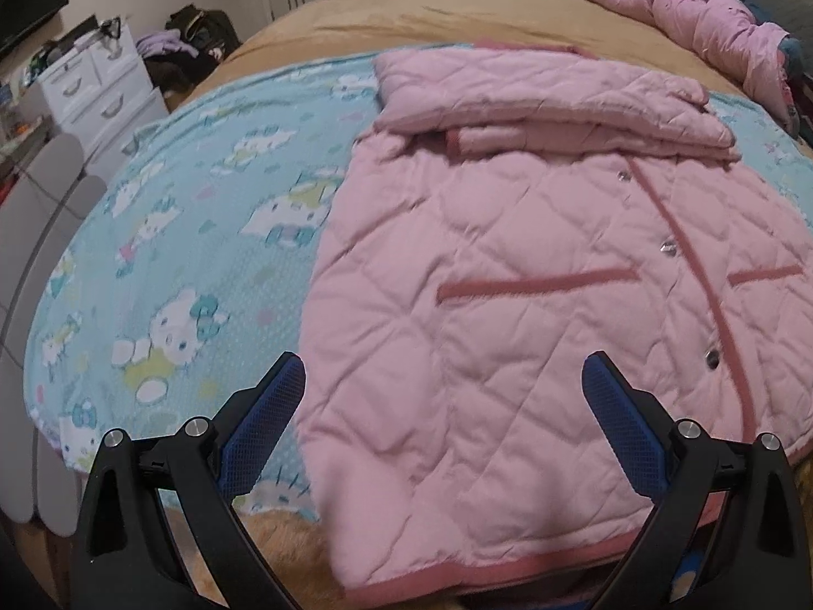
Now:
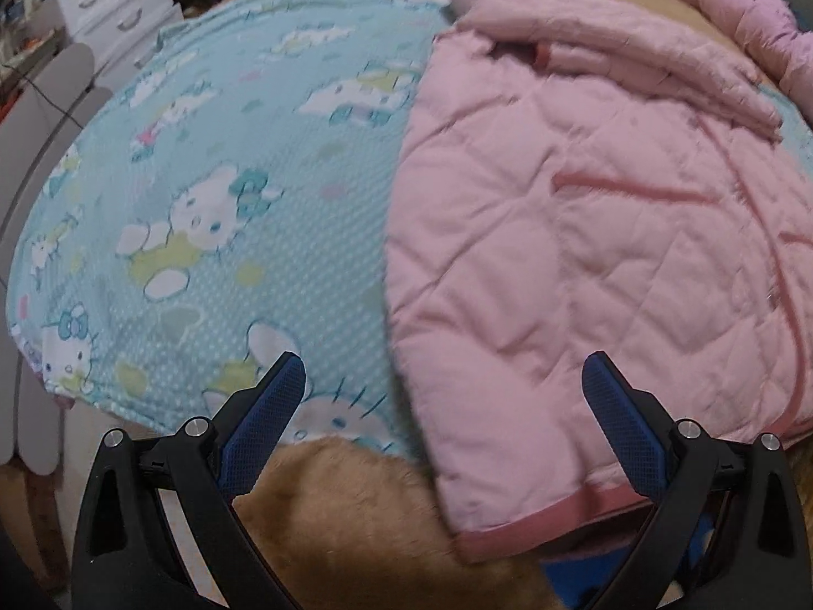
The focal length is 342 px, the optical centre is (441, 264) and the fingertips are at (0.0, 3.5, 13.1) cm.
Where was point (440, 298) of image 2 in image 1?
[328, 414]
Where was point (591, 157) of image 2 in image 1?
[483, 257]
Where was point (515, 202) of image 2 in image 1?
[399, 322]
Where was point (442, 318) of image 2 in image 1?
[330, 430]
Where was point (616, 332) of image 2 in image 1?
[493, 433]
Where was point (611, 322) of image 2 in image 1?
[488, 424]
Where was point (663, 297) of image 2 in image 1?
[546, 396]
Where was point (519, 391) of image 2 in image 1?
[400, 486]
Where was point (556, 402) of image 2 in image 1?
[439, 492]
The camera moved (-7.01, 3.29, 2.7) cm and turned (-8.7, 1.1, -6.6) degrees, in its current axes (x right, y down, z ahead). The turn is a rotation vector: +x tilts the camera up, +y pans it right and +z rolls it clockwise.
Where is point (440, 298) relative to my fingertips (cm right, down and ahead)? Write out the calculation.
In image 1: (328, 414)
Lens distortion: too large to triangulate
Estimated depth: about 14.6 cm
Right of the camera = (x - centre x) * depth / focal length = (440 - 441) * 14.6 / 342 = 0.0 cm
Down from the camera = (y - centre y) * depth / focal length = (298 - 264) * 14.6 / 342 = 1.5 cm
Offset = (right, down, depth) - fingertips = (0.0, 1.5, 14.6) - (0.0, 3.5, 13.1) = (0.0, -2.0, 1.5) cm
Between the fingers? no
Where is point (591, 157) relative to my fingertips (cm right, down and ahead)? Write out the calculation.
In image 1: (483, 257)
Lens distortion: too large to triangulate
Estimated depth: about 19.1 cm
Right of the camera: about 9.3 cm
Down from the camera: about -6.6 cm
Offset = (right, down, depth) - fingertips = (9.3, -6.6, 19.1) - (0.0, 3.5, 13.1) = (9.3, -10.1, 6.0) cm
Between the fingers? no
